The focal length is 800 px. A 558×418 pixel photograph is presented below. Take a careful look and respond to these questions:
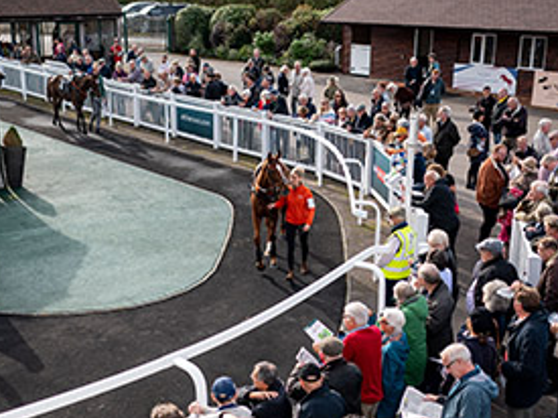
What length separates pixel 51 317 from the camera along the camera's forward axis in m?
12.2

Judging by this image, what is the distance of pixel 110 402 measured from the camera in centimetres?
951

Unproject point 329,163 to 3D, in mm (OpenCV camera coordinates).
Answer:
(1204, -1083, 19790)

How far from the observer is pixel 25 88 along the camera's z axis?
31052mm

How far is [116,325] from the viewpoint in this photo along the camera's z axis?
469 inches

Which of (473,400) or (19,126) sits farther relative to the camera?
(19,126)

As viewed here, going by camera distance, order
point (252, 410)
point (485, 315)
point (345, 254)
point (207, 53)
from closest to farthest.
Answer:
point (252, 410) → point (485, 315) → point (345, 254) → point (207, 53)

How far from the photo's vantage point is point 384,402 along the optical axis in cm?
796

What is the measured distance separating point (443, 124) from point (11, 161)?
9.92 metres

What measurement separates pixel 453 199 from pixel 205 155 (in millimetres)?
10579

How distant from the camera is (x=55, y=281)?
13615mm

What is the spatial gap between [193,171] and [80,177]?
2.93m

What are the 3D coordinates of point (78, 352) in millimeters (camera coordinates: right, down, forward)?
(-2836, 2015, 11064)

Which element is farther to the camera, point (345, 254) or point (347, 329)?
point (345, 254)

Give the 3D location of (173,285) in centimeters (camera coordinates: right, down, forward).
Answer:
(-180, 130, 1356)

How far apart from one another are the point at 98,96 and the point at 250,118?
19.9ft

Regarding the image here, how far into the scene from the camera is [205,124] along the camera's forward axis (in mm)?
23125

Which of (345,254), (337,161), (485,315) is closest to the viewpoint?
(485,315)

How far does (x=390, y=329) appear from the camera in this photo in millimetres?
7982

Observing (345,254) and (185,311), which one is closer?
(185,311)

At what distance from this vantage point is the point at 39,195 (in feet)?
61.2

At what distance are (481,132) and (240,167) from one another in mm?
6132

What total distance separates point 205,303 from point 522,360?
6156mm
